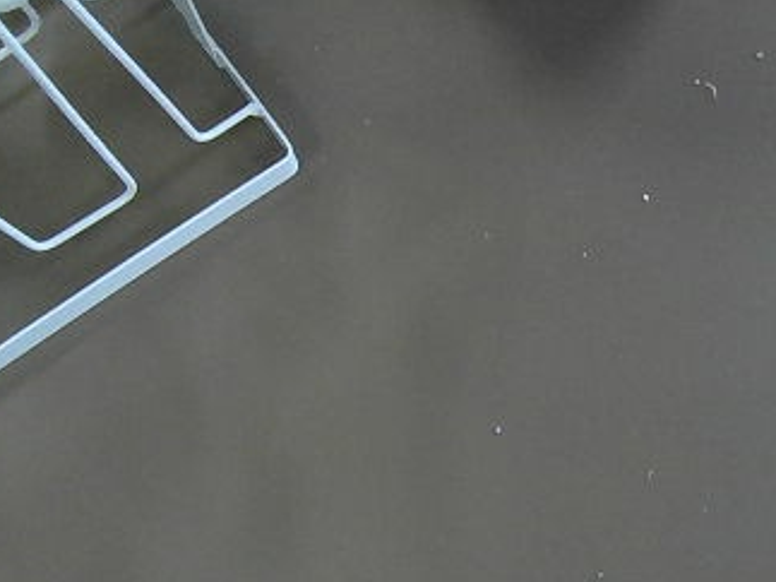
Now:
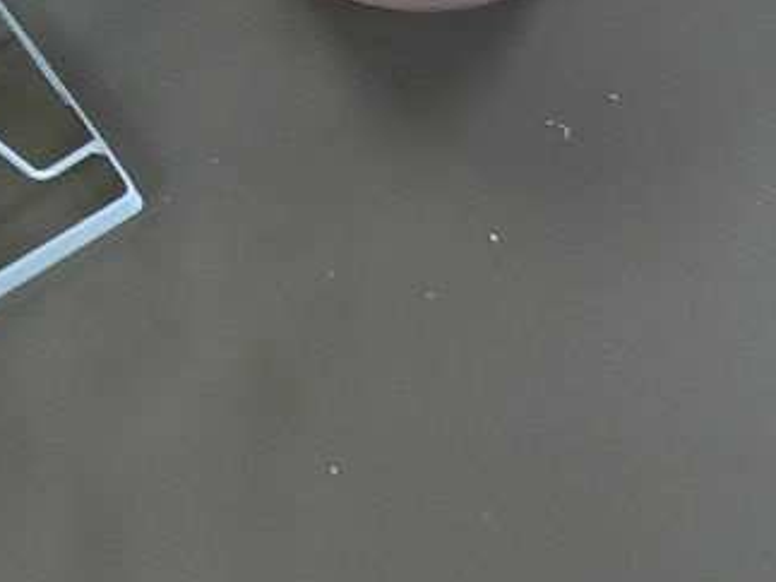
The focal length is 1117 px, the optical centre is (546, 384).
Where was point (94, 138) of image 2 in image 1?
[252, 100]
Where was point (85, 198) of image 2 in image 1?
[243, 161]
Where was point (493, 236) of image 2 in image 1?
[645, 196]
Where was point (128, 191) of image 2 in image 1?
[287, 153]
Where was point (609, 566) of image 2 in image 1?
[771, 523]
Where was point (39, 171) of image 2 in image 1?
[200, 133]
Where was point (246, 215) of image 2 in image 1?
[401, 176]
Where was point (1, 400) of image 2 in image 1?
[168, 360]
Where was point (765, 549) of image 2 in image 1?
out of view
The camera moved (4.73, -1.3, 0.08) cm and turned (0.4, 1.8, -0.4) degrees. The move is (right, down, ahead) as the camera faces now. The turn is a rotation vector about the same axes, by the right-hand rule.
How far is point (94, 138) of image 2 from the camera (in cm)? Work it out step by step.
Match in image 1: (252, 100)
Lens distortion: small
With the camera's turn undone = (252, 100) rotated by (-0.4, -1.8, 0.4) degrees = (217, 104)
Shift in x = 217 - 94 = 123 px
Pixels from centre = 217 - 546 = -329 px
Depth = (focal length * move right - pixels from centre * move ahead) / shift = (1117 * 4.73 - (-329) * 0.08) / 123 = (5283.41 - (-26.32)) / 123 = 5309.73 / 123 = 43.2 cm
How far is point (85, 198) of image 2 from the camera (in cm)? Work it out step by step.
Match in image 1: (243, 161)
Lens distortion: small
With the camera's turn undone = (243, 161) rotated by (-0.4, -1.8, 0.4) degrees = (207, 165)
Shift in x = 207 - 85 = 122 px
Pixels from centre = 207 - 546 = -339 px
Depth = (focal length * move right - pixels from centre * move ahead) / shift = (1117 * 4.73 - (-339) * 0.08) / 122 = (5283.41 - (-27.12)) / 122 = 5310.53 / 122 = 43.5 cm
